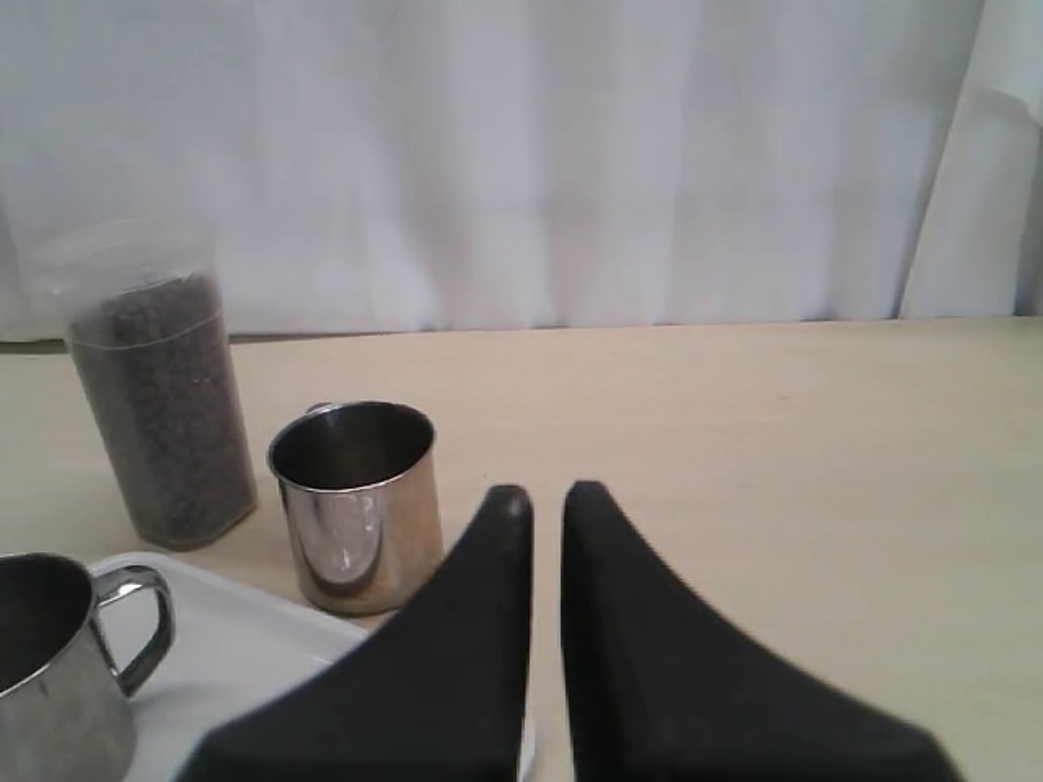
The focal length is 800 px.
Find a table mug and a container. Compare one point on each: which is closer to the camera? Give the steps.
Table mug: pixel (352, 465), depth ≈ 44.8 cm
Container: pixel (127, 285), depth ≈ 39.1 cm
Depths: 39.1 < 44.8
Closer: container
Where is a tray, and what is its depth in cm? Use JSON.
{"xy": [248, 644], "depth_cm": 39.4}
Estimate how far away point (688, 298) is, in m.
0.719
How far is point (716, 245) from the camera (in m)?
0.695
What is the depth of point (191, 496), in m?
0.448
